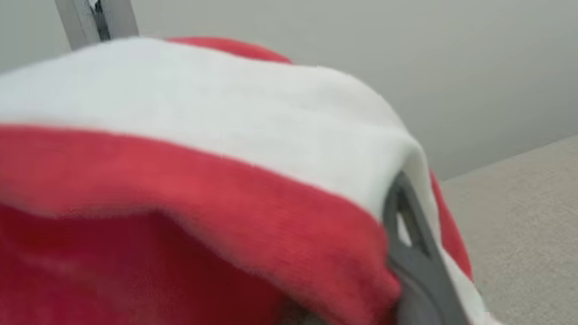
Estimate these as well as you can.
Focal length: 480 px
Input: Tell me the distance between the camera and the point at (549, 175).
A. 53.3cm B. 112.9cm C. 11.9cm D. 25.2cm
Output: A.
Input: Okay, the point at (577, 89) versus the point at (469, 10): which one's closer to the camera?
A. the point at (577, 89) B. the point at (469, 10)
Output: B.
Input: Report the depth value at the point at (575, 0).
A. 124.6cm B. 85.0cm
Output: B.
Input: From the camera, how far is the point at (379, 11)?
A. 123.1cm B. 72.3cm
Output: B.
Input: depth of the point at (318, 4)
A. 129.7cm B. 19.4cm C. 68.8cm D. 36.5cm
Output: C.
